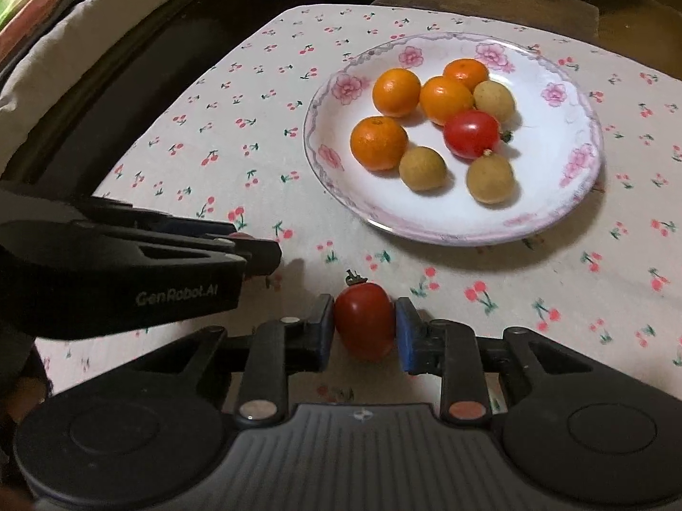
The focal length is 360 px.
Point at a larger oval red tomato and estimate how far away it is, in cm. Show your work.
Pixel: (365, 318)
Endpoints: (350, 353), (381, 287)
Apparent size = √((381 − 350)² + (353 − 287)²) = 73 px
Real size ≈ 3.0 cm
Distance = focal length × real size ÷ apparent size = 360 × 3.0 ÷ 73 = 14.8 cm
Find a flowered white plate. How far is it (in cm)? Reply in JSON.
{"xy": [554, 152], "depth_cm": 20.2}
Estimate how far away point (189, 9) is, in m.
0.348
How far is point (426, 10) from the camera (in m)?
0.362
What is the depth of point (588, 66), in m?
0.249
